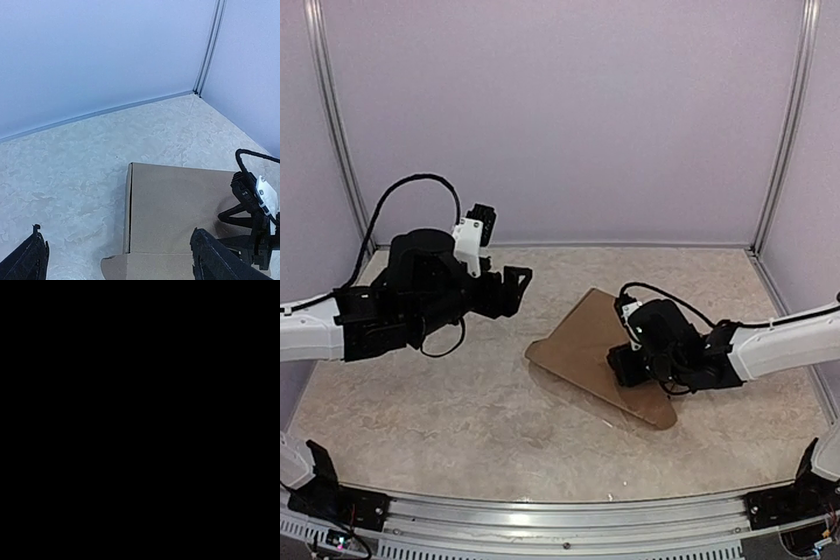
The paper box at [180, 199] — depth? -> About 341 mm
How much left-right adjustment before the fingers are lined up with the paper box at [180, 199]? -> 112 mm right
